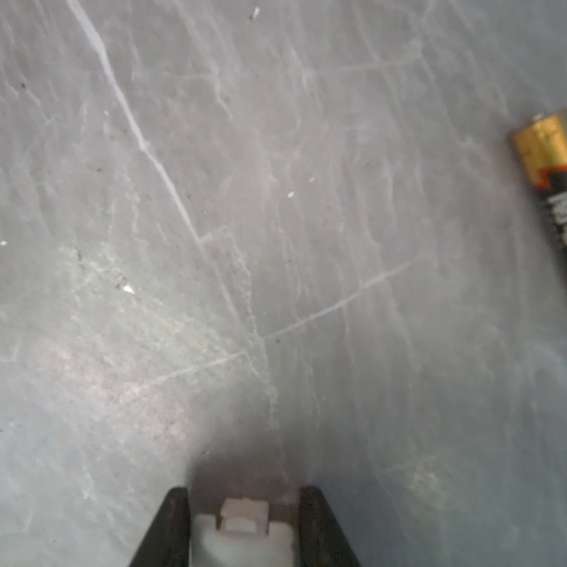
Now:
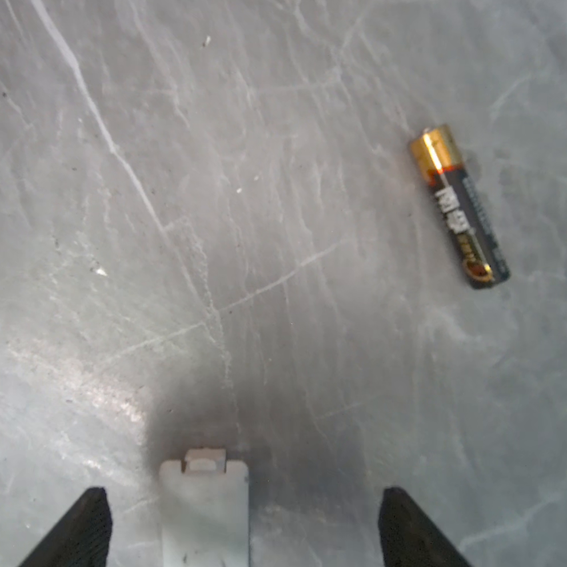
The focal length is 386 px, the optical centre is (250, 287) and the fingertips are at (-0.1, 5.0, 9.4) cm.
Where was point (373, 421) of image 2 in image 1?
[451, 479]
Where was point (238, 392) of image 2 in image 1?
[285, 435]
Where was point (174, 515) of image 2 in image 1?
out of view
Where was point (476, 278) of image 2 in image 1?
out of view
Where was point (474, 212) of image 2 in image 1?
out of view
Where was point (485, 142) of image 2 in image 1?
out of view
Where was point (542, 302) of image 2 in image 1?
out of view
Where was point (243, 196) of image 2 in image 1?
[296, 202]
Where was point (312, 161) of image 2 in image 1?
[382, 158]
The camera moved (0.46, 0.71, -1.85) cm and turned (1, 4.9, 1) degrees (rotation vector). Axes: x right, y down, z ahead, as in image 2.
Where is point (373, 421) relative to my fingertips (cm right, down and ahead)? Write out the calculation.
Match in image 1: (451, 479)
Lens distortion: small
Corrected for the turn = (451, 479) rotated by (-1, -4.9, -1) degrees = (415, 476)
Parallax in y = 476 - 421 = 55 px
Pixels from centre = 476 - 287 = 189 px
Depth = (focal length · move down - pixels from centre · move ahead) / parallax = (386 · 0.71 - 189 · (-1.85)) / 55 = (274.06 - (-349.65)) / 55 = 623.71 / 55 = 11.3 cm
Right of the camera ≈ 3.6 cm
Down from the camera ≈ 3.7 cm
From the fingertips = (right, down, depth) - fingertips = (3.6, 3.7, 11.3) - (-0.1, 5.0, 9.4) = (3.7, -1.3, 1.9) cm
Between the fingers? no
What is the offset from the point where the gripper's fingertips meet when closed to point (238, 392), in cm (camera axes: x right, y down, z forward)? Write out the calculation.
Match in image 1: (285, 435)
Lens distortion: small
Corrected for the turn = (285, 435) rotated by (-1, -4.9, -1) degrees = (255, 442)
Parallax in y = 442 - 392 = 50 px
Pixels from centre = 442 - 287 = 155 px
Depth = (focal length · move down - pixels from centre · move ahead) / parallax = (386 · 0.71 - 155 · (-1.85)) / 50 = (274.06 - (-286.75)) / 50 = 560.81 / 50 = 11.2 cm
Right of the camera ≈ -0.3 cm
Down from the camera ≈ 2.8 cm
From the fingertips = (right, down, depth) - fingertips = (-0.3, 2.8, 11.2) - (-0.1, 5.0, 9.4) = (-0.2, -2.2, 1.8) cm
Between the fingers? no
